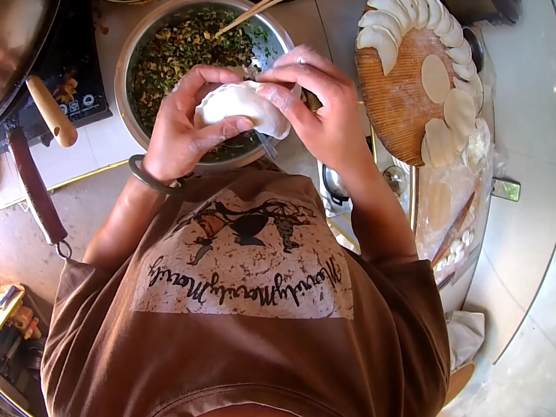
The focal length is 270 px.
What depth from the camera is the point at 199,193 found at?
0.346 m

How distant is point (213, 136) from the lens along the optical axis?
0.230 meters

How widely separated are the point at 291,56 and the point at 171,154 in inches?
5.73

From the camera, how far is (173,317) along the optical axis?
0.177 meters

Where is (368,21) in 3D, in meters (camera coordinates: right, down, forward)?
(0.177, -0.322, 0.364)

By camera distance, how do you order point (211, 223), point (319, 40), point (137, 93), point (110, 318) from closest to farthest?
point (110, 318) < point (211, 223) < point (137, 93) < point (319, 40)

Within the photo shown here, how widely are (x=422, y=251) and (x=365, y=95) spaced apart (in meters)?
0.643

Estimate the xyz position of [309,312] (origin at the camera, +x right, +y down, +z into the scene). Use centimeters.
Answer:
(2.7, 8.2, 19.8)

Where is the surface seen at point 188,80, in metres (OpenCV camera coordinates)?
(-0.081, -0.119, 0.216)

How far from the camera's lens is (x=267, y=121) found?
240mm

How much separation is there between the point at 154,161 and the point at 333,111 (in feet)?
0.570

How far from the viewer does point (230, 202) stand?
31.3 centimetres

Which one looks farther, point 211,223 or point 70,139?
point 211,223

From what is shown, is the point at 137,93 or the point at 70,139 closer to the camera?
the point at 70,139

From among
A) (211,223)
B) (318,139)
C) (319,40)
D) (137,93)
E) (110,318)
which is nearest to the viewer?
(110,318)

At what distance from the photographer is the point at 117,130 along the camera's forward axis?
1.445ft

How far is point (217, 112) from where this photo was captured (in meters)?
0.231

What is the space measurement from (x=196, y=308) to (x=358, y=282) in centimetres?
14.1

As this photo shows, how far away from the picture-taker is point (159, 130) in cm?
22.6

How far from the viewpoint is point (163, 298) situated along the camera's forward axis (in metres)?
0.182

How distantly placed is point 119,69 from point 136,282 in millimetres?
337

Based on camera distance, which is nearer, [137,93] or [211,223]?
[211,223]

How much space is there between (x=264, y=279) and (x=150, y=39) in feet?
1.389
